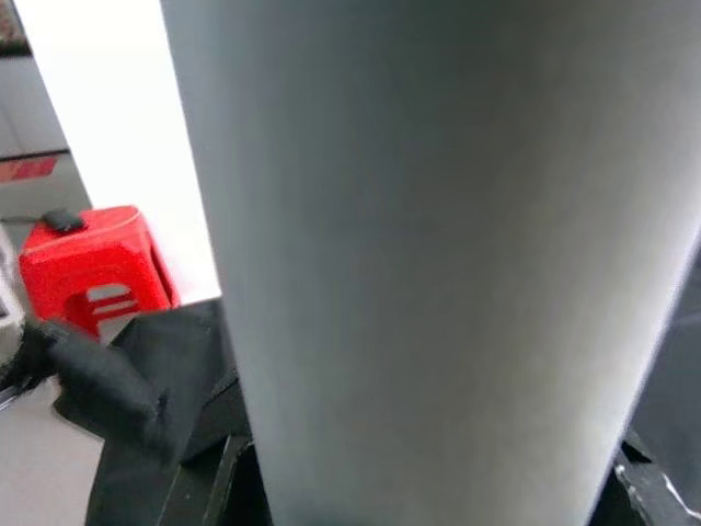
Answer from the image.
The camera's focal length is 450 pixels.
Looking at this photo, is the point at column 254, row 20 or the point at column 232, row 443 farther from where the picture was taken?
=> The point at column 232, row 443 is further away.
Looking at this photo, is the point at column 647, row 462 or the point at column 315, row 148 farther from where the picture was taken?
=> The point at column 647, row 462 is further away.
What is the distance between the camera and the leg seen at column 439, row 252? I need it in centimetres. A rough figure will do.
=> Maybe 4 cm.
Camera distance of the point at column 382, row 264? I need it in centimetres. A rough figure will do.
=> Roughly 4 cm.
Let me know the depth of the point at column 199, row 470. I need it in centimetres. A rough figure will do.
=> Roughly 6 cm from the viewpoint.
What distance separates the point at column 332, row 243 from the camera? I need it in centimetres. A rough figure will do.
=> Maybe 5 cm.
